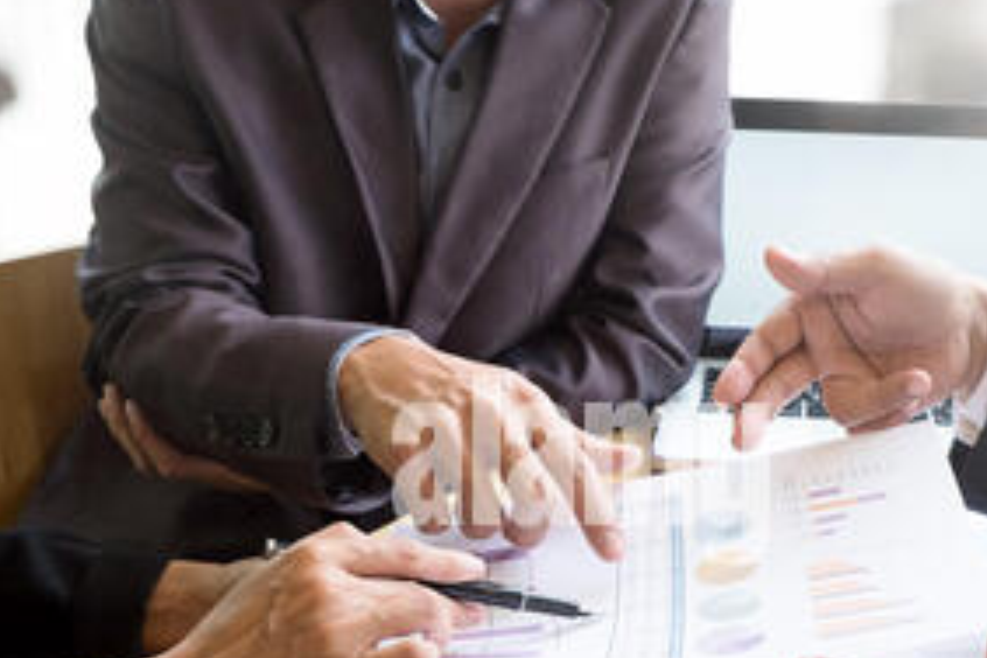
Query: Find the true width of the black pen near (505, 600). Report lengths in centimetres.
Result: 0.9 centimetres.
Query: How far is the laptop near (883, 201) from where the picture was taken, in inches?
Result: 56.2 inches.
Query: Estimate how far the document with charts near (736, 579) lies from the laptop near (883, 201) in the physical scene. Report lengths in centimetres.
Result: 65.2 centimetres.
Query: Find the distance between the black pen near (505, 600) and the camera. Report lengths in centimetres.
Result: 85.4 centimetres.
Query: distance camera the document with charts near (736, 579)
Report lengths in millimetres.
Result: 850 millimetres.
